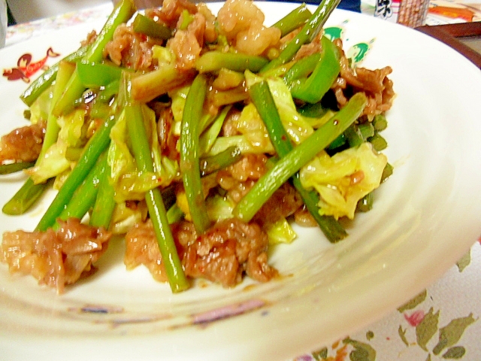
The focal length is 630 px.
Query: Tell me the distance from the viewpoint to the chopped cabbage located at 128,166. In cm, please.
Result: The chopped cabbage located at 128,166 sits about 22.7 cm away.
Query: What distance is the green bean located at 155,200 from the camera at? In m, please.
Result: That's 0.220 m.
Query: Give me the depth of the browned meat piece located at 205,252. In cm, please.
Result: Close to 21.4 cm.
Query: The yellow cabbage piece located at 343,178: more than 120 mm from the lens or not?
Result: yes
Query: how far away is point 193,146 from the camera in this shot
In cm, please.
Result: It's 22.3 cm away.
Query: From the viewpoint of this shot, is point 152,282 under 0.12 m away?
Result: no
